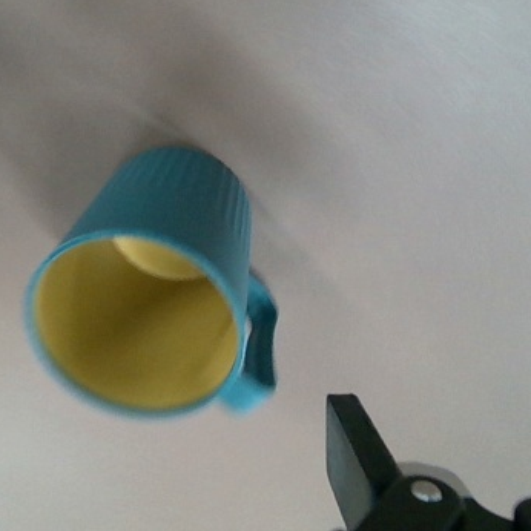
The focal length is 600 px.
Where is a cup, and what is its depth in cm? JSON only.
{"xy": [151, 316], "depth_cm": 27.6}
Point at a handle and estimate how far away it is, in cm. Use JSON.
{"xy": [253, 387], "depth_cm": 23.3}
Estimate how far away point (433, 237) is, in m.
0.283
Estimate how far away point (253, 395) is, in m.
0.234
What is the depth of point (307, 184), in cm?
28.3
